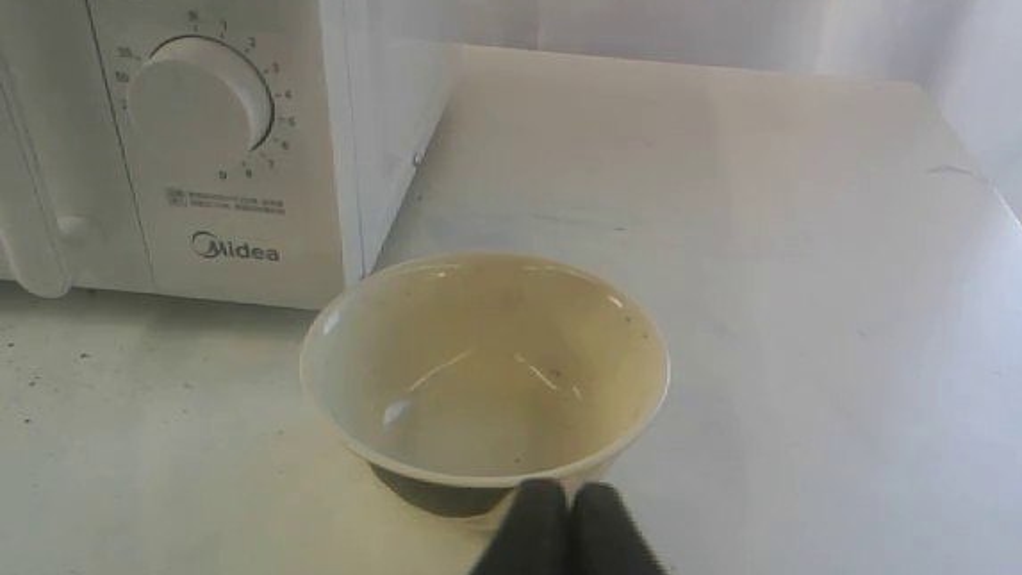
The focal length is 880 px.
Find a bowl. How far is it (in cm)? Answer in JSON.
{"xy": [486, 370], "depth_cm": 37.9}
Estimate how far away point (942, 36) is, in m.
0.73
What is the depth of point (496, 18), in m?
0.76
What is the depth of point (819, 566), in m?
0.32
